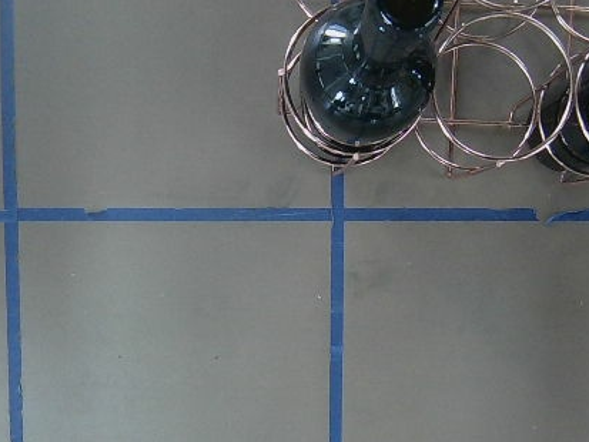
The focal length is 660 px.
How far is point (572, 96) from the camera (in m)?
0.392
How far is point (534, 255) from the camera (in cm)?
51.0
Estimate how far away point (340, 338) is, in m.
0.508
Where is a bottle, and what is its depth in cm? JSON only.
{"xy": [368, 57], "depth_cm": 29.3}
